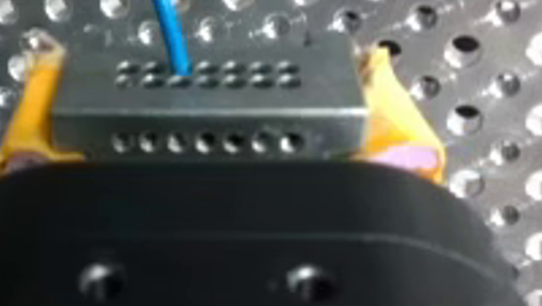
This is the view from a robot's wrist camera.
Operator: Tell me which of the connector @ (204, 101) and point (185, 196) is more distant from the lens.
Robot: connector @ (204, 101)
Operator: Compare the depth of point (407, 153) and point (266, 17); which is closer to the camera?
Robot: point (407, 153)
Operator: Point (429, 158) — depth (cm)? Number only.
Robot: 12.7
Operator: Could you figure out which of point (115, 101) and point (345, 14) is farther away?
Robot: point (345, 14)
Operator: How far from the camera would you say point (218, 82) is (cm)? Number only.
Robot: 12.7
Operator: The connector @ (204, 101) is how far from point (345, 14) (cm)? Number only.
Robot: 11.5
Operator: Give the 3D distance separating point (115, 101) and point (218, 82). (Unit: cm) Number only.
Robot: 1.7
